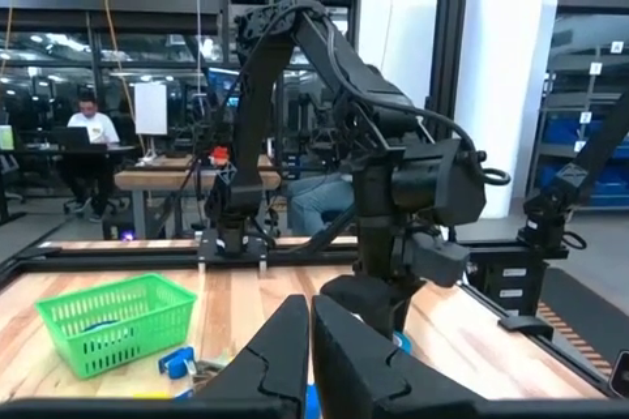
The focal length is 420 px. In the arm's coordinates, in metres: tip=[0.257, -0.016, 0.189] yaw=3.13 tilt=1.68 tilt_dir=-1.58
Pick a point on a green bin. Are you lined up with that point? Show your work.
Green bin: at (119, 328)
Going straight down, the gripper lands: below the picture
Gap right in the picture: about -0.172 m
Gap up in the picture: about 0.302 m
Picture right, in the arm's axes = (cos(yaw), sin(yaw)) = (cos(3.13), sin(3.13)) = (-1.000, 0.012)
Picture up, in the arm's axes = (-sin(yaw), cos(yaw)) = (-0.012, -1.000)
Move = gap right * picture right + gap up * picture up = -0.172 * (-1.000, 0.012) + 0.302 * (-0.012, -1.000) = (0.168, -0.304) m
Goal = tip + move = (0.257, -0.016) + (0.168, -0.304) = (0.425, -0.320) m
Length of the move = sqrt(0.168^2 + (-0.304)^2) = 0.347 m
Lined up (within 0.02 m)? 0.347 >= 0.02, so no
